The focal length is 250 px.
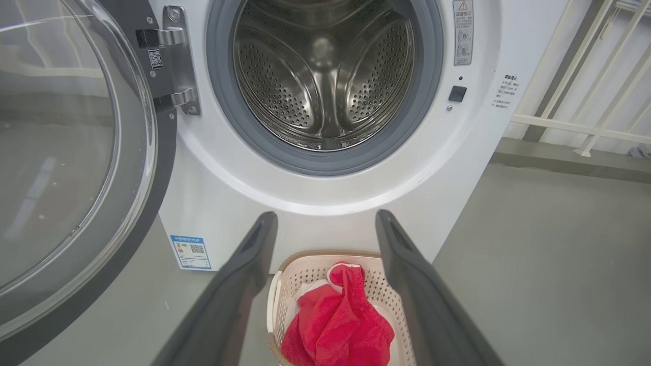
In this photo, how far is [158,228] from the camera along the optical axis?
26.47 inches

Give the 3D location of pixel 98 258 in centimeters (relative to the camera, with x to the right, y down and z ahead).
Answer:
(-26.2, 7.5, 27.1)

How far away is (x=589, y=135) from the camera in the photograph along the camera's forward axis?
135.5cm

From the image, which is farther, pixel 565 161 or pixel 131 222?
pixel 565 161

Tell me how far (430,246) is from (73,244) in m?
0.572

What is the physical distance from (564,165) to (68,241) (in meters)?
2.107

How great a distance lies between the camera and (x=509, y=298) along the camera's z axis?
738 millimetres

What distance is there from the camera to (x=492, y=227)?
1.026 metres

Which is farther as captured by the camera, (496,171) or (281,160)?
(496,171)

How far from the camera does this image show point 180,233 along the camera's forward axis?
1.756 feet

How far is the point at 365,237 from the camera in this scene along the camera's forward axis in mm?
540

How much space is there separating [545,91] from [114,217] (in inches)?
72.75

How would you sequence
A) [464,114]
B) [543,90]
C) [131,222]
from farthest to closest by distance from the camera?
[543,90] > [464,114] > [131,222]

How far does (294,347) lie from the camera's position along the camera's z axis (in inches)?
17.21

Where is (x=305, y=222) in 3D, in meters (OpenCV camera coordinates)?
(-0.046, 0.063, 0.538)

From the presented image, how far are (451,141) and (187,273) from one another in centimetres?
65.4

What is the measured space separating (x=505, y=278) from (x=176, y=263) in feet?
3.292

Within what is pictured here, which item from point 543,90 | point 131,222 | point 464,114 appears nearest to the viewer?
point 131,222

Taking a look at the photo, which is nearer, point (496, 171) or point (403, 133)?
point (403, 133)

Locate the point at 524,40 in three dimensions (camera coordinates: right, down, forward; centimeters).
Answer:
(26.7, -20.6, 31.7)

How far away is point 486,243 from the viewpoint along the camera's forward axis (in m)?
0.929

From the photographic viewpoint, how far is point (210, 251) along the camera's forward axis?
57.4cm

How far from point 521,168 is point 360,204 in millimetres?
1494
